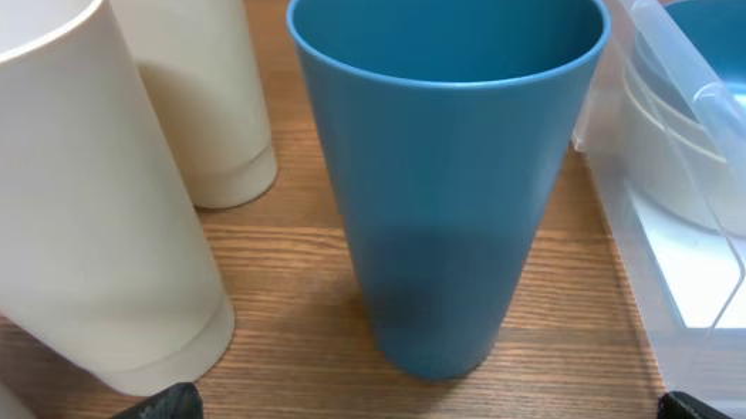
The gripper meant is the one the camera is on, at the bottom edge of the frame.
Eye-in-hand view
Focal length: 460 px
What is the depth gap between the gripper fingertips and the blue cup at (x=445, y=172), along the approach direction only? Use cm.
4.8 cm.
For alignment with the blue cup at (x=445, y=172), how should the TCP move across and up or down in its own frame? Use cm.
Right 0.4 cm, up 3.5 cm.
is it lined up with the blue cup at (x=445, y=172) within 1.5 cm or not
No.
